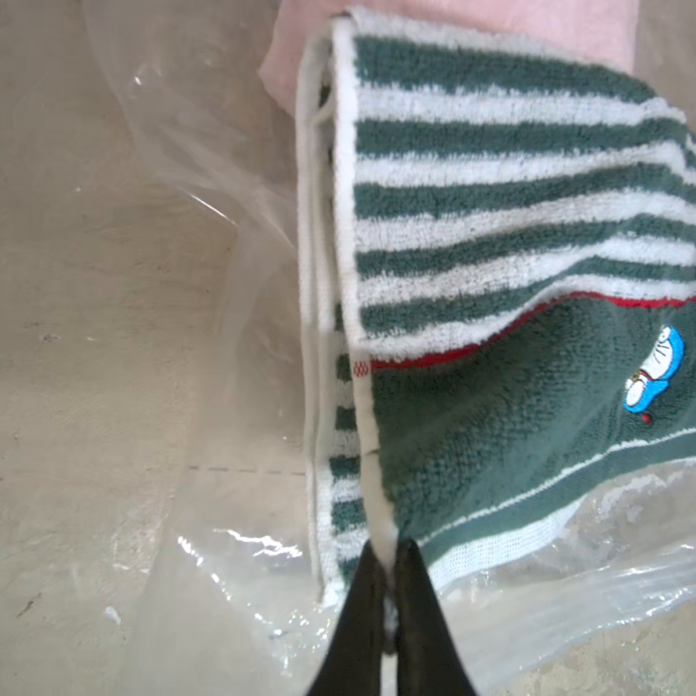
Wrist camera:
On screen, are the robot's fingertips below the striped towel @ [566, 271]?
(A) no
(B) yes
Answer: (B)
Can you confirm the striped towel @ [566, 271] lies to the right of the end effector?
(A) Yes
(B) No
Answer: (A)
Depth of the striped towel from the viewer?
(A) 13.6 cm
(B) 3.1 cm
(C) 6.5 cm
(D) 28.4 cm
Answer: (A)
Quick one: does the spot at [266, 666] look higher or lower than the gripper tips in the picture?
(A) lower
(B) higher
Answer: (A)
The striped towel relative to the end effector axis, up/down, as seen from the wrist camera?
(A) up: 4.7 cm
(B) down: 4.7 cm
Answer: (A)
